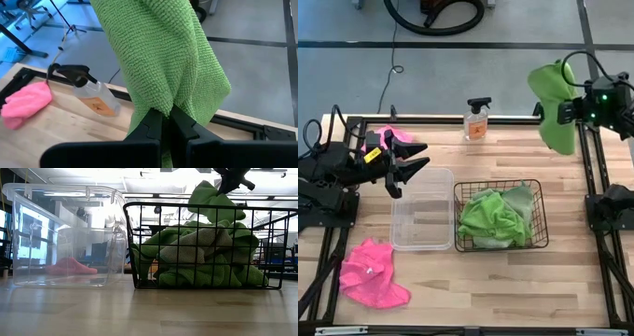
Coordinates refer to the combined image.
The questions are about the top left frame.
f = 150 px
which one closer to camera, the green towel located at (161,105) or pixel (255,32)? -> the green towel located at (161,105)
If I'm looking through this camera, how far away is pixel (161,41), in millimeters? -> around 93 millimeters
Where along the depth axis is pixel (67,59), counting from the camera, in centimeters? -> around 211.6 centimeters
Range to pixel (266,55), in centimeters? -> around 148.3 centimeters
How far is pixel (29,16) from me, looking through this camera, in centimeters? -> around 279.7 centimeters
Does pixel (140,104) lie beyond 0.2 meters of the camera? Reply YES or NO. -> NO
